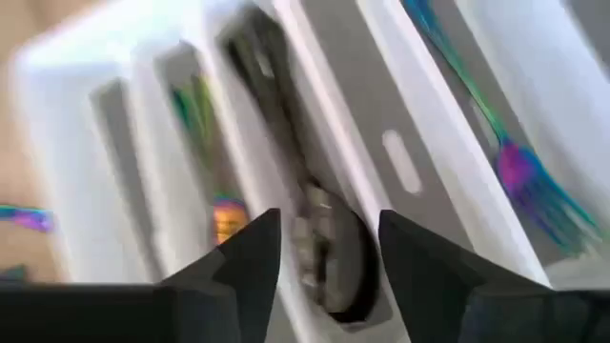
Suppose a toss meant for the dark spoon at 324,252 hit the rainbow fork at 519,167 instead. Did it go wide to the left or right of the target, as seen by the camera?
right

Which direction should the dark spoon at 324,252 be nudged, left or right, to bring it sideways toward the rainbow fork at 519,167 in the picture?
right

